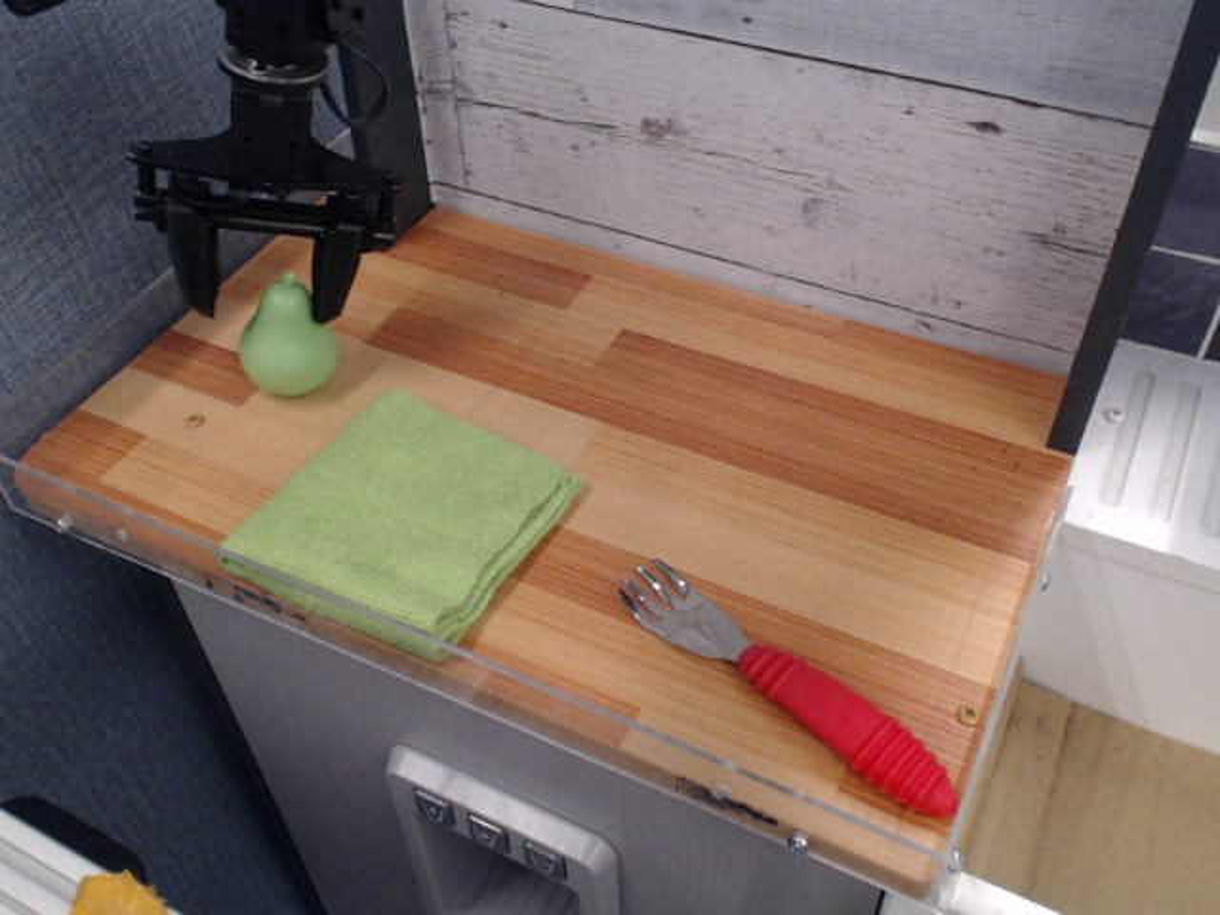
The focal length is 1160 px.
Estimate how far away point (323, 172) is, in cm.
45.8
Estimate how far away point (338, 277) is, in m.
0.477
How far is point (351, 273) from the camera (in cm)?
47.7
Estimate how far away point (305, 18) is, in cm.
40.6
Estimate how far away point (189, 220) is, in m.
0.447
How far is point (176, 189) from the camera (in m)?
0.447
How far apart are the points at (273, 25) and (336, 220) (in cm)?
8.3
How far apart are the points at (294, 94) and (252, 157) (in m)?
0.031
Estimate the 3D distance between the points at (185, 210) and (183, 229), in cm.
0.8
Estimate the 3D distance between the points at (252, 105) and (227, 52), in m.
0.020
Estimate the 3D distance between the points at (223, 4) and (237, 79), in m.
0.029
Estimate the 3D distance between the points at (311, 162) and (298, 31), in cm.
6.5
